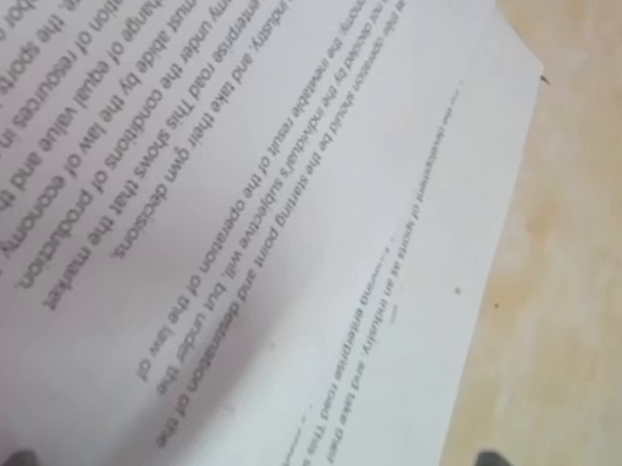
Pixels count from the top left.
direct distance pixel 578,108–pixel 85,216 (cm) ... 17.7
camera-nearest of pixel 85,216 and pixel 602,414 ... pixel 85,216
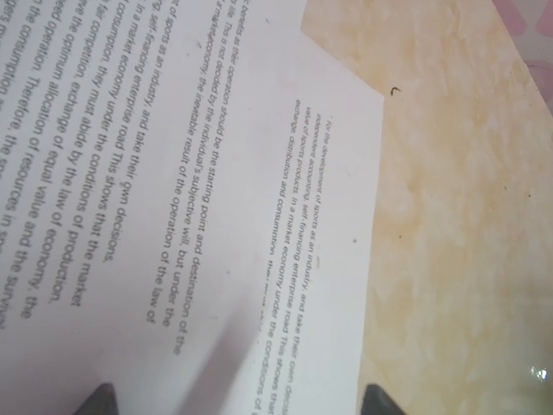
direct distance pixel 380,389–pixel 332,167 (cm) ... 9.1
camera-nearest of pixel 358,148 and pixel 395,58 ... pixel 358,148
